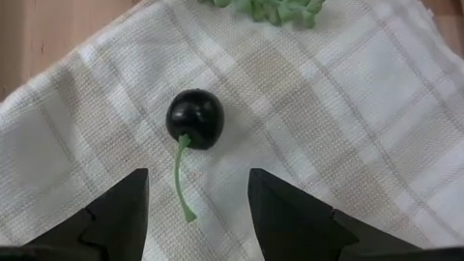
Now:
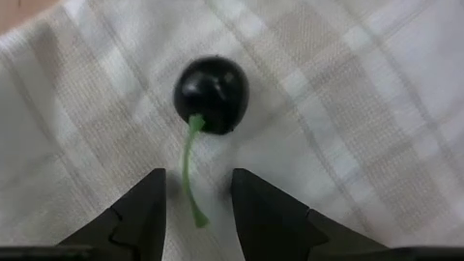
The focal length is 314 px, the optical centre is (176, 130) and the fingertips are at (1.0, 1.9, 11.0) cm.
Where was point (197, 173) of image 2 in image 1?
[186, 180]
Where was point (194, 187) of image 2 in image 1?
[184, 191]
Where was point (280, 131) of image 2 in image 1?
[252, 145]
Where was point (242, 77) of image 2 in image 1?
[217, 106]
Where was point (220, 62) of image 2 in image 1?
[201, 94]
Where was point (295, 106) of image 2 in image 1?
[262, 125]
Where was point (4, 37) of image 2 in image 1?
[33, 80]
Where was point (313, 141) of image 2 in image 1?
[279, 152]
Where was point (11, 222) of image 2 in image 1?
[42, 223]
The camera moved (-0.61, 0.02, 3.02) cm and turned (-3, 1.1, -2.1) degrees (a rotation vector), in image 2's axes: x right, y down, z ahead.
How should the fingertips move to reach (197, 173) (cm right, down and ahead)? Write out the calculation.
Same point in image 1: (186, 180)
Lens distortion: small
Corrected for the turn = (186, 180) rotated by (3, -1.1, 2.1) degrees = (178, 163)
Parallax in x = 178 - 197 = -19 px
Pixels from centre = 178 - 176 = 2 px
Depth = (focal length × move right - pixels from centre × move ahead) / parallax = (314 × (-0.61) - 2 × 3.02) / (-19) = (-191.54 - 6.04) / (-19) = -197.58 / (-19) = 10.4 cm
Right of the camera = (x - centre x) × depth / focal length = (197 - 176) × 10.4 / 314 = 0.7 cm
Down from the camera = (y - centre y) × depth / focal length = (173 - 130) × 10.4 / 314 = 1.4 cm
Offset = (right, down, depth) - fingertips = (0.7, 1.4, 10.4) - (1.0, 1.9, 11.0) = (-0.3, -0.5, -0.6) cm
Would the fingertips close on that exact spot? yes
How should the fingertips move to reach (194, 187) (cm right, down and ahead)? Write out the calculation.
Same point in image 1: (184, 191)
Lens distortion: small
Corrected for the turn = (184, 191) rotated by (3, -1.1, 2.1) degrees = (176, 174)
Parallax in x = 176 - 194 = -18 px
Pixels from centre = 176 - 176 = 0 px
Depth = (focal length × move right - pixels from centre × move ahead) / parallax = (314 × (-0.61) - 0 × 3.02) / (-18) = (-191.54 - 0) / (-18) = -191.54 / (-18) = 10.6 cm
Right of the camera = (x - centre x) × depth / focal length = (194 - 176) × 10.6 / 314 = 0.6 cm
Down from the camera = (y - centre y) × depth / focal length = (187 - 130) × 10.6 / 314 = 1.9 cm
Offset = (right, down, depth) - fingertips = (0.6, 1.9, 10.6) - (1.0, 1.9, 11.0) = (-0.4, 0.0, -0.4) cm
Would the fingertips close on that exact spot? yes
